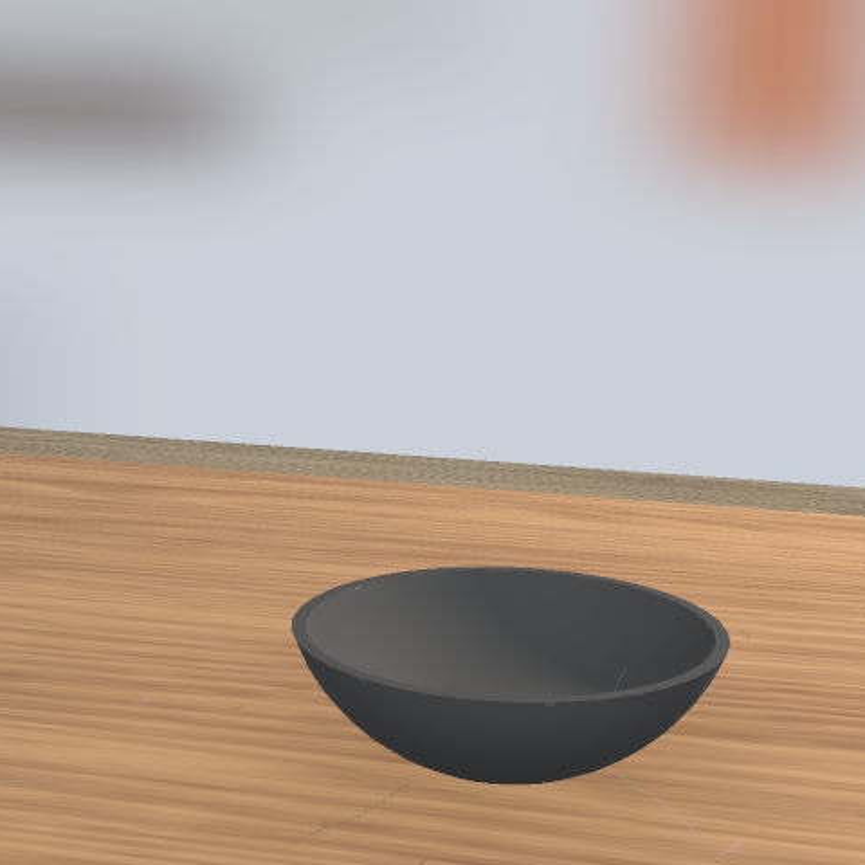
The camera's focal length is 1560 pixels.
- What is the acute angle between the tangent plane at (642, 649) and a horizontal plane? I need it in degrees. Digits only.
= 54
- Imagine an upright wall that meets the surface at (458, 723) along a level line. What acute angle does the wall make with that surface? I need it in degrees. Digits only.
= 28
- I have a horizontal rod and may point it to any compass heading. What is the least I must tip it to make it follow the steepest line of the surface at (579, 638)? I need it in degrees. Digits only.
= 51
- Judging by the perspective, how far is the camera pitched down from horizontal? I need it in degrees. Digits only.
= 11
